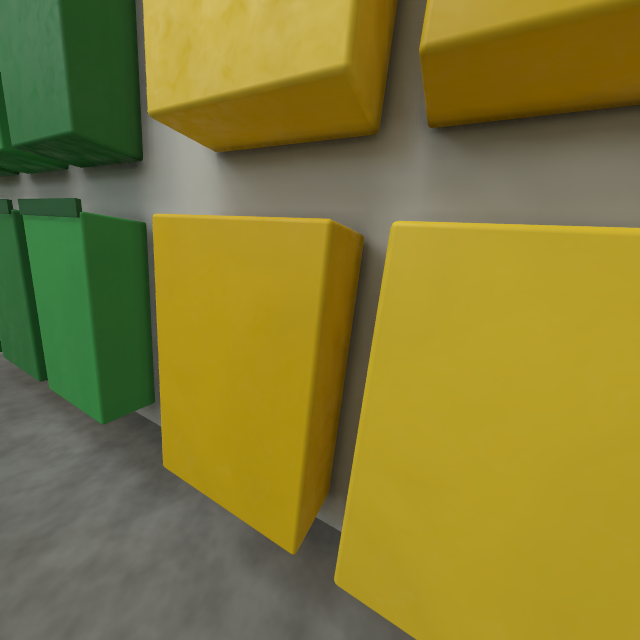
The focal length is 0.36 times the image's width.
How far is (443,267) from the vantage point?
25.9 cm

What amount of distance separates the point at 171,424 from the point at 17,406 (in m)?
1.44

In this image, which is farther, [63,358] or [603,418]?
[63,358]

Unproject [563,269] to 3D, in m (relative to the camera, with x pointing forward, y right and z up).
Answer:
(0.218, 0.212, 0.044)

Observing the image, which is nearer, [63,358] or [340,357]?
[340,357]

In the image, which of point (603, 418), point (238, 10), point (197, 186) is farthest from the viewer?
point (197, 186)

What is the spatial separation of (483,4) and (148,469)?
142.4 cm

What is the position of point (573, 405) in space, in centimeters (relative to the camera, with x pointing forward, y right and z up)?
(23.0, 23.3, -7.9)

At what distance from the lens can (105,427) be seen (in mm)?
1190

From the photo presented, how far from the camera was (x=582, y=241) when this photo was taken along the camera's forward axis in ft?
0.69

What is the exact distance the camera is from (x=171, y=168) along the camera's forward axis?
23.81 inches

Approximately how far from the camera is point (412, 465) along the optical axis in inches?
12.11

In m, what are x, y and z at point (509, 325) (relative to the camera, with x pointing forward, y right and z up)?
(0.242, 0.183, -0.005)

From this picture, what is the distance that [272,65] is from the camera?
306 millimetres

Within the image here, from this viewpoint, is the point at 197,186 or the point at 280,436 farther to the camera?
the point at 197,186

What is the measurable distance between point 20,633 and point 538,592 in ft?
3.38

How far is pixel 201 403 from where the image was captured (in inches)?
18.61

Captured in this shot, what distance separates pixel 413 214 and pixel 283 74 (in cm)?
24.7

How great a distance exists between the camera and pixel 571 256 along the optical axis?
21.5cm

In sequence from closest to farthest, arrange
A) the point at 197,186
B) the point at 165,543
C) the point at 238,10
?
the point at 238,10, the point at 197,186, the point at 165,543

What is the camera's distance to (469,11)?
219 millimetres

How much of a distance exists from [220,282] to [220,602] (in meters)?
0.82

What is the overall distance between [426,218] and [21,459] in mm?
1615
